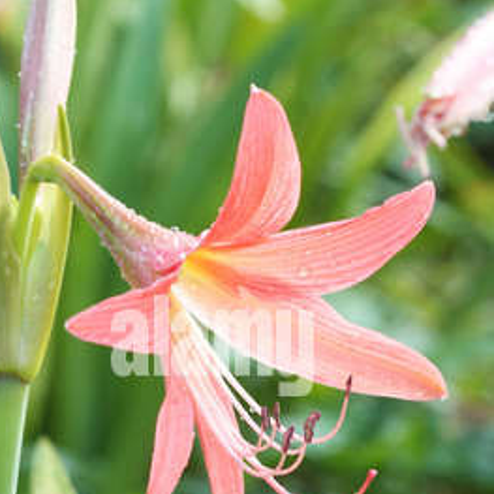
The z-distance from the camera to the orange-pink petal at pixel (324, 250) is 343mm.
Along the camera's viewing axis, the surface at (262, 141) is 318mm out.
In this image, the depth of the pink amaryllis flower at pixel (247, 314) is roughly 361mm.
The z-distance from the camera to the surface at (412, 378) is 341mm.
